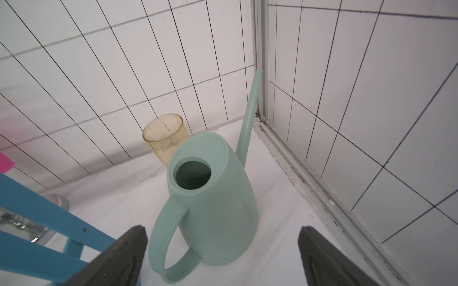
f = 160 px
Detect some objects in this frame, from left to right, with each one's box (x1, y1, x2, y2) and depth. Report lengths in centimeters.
yellow transparent cup: [143, 114, 189, 167]; 29.2 cm
green watering can: [149, 70, 262, 283]; 18.4 cm

